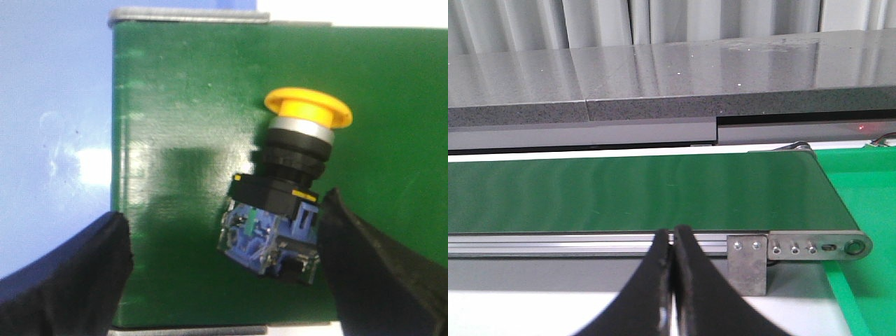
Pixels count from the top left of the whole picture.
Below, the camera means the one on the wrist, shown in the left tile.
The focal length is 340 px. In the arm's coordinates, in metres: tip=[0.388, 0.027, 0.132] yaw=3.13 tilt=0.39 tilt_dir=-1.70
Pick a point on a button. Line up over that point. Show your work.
Button: pixel (294, 185)
Where the gripper would land: (215, 225)
Gap right in the picture ≈ 0.030 m
Gap up in the picture ≈ 0.022 m
Picture right, in the arm's axes = (cos(yaw), sin(yaw)) = (cos(3.13), sin(3.13)) = (-1.000, 0.012)
Picture up, in the arm's axes = (-sin(yaw), cos(yaw)) = (-0.012, -1.000)
Move = gap right × picture right + gap up × picture up = 0.030 × (-1.000, 0.012) + 0.022 × (-0.012, -1.000) = (-0.030, -0.022) m
New position = tip + move = (0.388, 0.027) + (-0.030, -0.022) = (0.358, 0.005) m
Length of the move = √((-0.030)² + (-0.022)²) = 0.037 m
Already lined up (within 0.02 m)? 0.037 ≥ 0.02, so no
